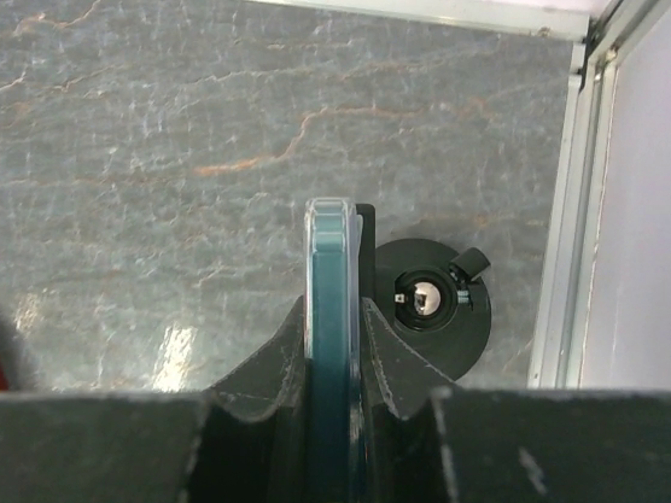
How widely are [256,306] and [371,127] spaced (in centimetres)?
17.5

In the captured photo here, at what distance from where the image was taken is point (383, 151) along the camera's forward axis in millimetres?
389

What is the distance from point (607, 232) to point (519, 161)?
85 mm

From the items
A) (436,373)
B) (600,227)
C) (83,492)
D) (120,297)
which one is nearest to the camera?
(83,492)

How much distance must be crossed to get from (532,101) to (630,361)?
0.21 metres

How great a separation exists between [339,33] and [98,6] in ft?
0.76

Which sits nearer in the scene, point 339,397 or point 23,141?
point 339,397

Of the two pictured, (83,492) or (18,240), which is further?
(18,240)

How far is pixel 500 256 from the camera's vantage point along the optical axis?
0.36m

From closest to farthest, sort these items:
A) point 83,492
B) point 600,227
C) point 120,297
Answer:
point 83,492, point 600,227, point 120,297

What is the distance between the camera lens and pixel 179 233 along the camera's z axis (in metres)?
0.40

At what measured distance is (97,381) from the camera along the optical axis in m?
0.38

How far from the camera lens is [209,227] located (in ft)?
1.29

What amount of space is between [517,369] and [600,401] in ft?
1.13

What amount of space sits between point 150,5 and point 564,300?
445 mm

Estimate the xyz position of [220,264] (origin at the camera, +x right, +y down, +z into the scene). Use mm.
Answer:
(-94, 11, 388)

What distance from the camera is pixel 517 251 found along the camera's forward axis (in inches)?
14.32

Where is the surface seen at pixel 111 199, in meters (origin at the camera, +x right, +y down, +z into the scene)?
(-0.193, -0.045, 0.408)

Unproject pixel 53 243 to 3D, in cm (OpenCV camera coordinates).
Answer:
(-24.2, -0.7, 40.7)

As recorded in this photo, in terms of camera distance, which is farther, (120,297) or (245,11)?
(245,11)

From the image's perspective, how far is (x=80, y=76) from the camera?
0.43 m

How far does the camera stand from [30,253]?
408 millimetres

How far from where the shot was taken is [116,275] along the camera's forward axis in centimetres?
39.6
